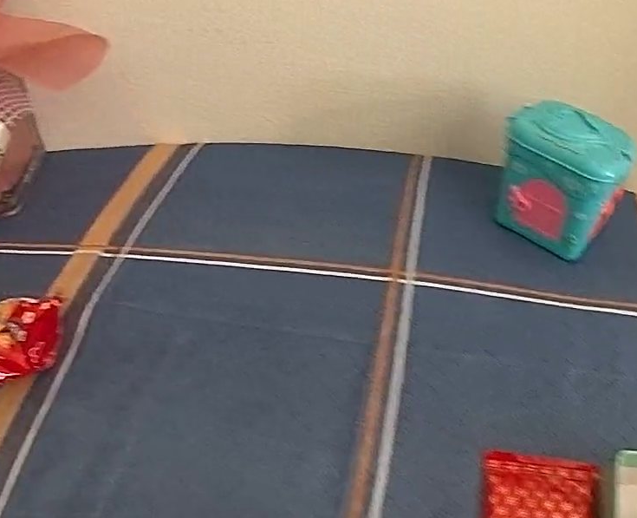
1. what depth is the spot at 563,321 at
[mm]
Around 304 mm.
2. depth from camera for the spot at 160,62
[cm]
It's roughly 43.4 cm from the lens.
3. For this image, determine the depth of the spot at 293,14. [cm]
It's roughly 39.2 cm from the lens.
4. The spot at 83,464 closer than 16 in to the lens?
yes
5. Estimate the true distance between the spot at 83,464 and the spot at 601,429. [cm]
Best guess: 28.2 cm.
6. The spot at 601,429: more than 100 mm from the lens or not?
yes
